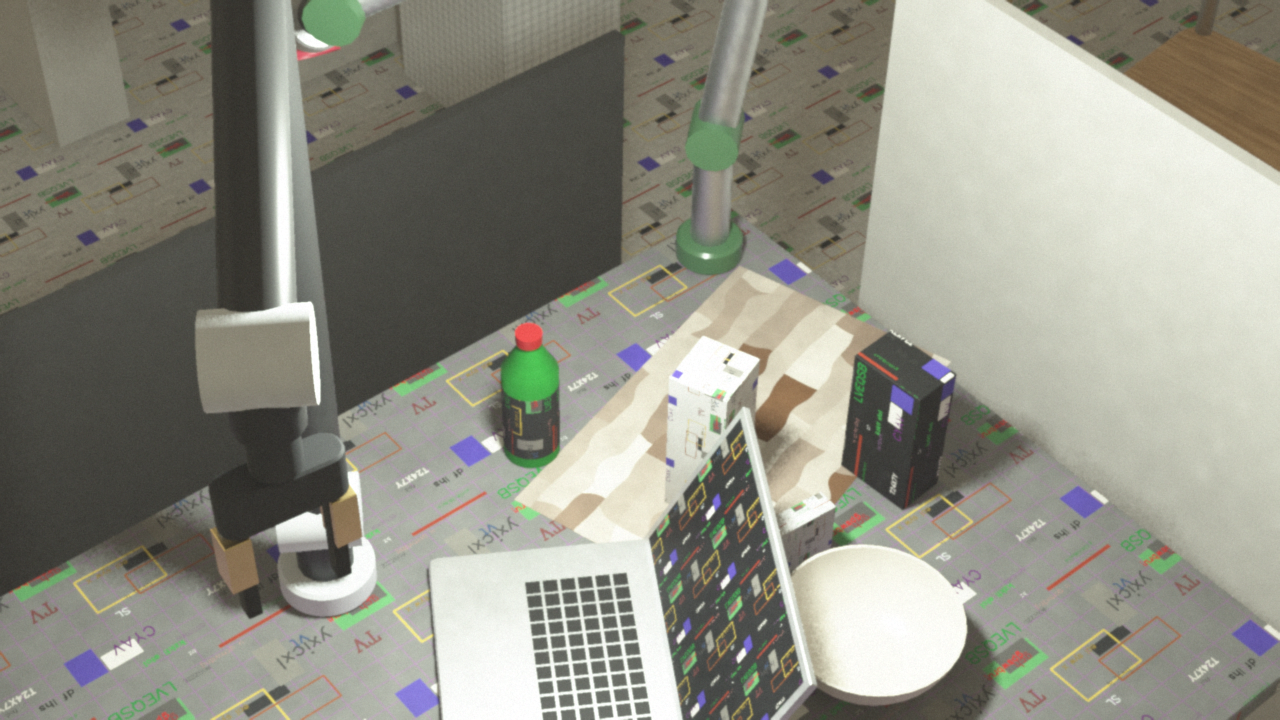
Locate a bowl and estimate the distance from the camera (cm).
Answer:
(877, 623), 222.0 cm

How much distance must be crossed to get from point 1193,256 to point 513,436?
846mm

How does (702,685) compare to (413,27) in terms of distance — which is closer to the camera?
(702,685)

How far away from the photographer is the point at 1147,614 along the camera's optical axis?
224.2 cm

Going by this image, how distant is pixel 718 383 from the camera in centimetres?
219.8

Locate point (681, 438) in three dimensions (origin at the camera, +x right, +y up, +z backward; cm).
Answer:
(4.5, -8.5, -225.7)

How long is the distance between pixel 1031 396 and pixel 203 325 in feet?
5.138

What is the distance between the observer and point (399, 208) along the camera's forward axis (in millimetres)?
2652

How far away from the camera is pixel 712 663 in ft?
6.835

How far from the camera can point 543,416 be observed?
2.322m

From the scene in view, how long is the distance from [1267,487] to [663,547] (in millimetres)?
822

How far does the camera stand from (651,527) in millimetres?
2281

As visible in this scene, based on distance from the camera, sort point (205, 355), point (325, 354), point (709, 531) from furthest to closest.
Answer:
point (709, 531), point (325, 354), point (205, 355)

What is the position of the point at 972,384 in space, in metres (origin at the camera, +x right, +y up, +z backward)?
(0.474, -0.035, -2.961)

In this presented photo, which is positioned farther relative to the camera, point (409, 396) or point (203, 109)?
point (203, 109)

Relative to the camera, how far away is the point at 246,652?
2.185m

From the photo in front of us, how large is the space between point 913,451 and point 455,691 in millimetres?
562

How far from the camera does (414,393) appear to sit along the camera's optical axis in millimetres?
2460
